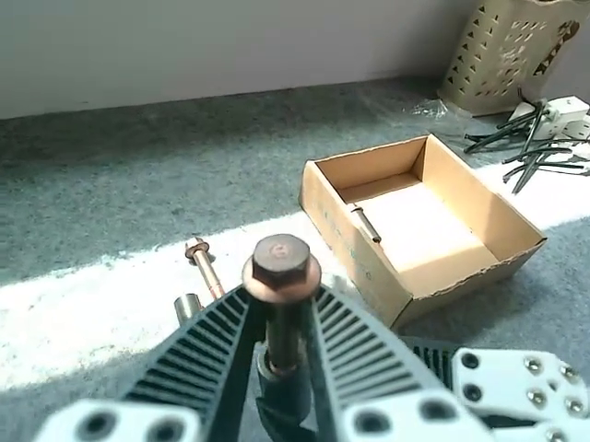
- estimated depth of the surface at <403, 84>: 23.7 in
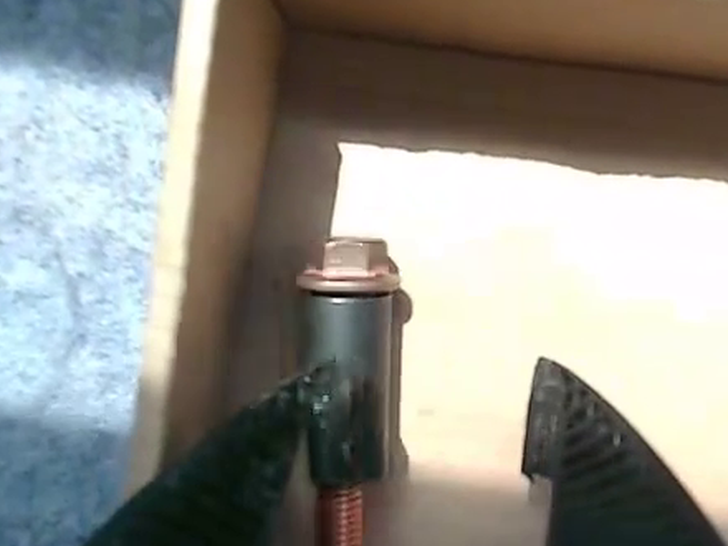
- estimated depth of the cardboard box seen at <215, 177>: 4.4 in
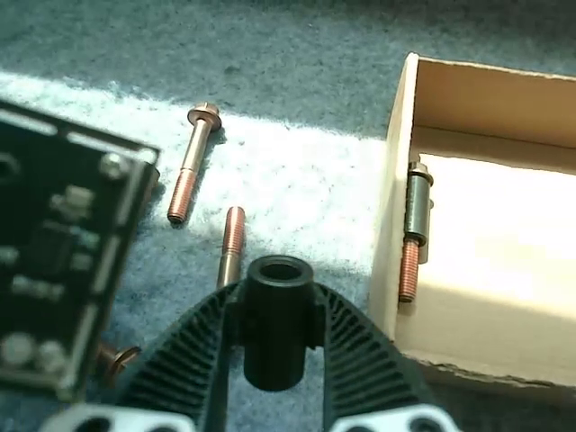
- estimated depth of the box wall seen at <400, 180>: 6.6 in
